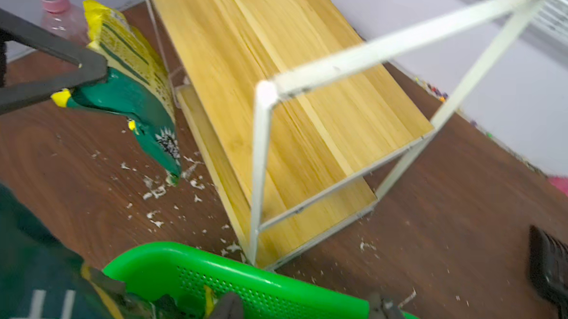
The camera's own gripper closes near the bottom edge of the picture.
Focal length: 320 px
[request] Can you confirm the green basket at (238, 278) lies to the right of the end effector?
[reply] No
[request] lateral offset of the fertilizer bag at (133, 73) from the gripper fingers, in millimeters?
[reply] left 138
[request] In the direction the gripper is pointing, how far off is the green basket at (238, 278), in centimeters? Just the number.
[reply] 17.0
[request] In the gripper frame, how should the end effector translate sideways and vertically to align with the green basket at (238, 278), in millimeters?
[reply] left 68; down 188
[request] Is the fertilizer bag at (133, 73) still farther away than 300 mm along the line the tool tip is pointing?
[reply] No
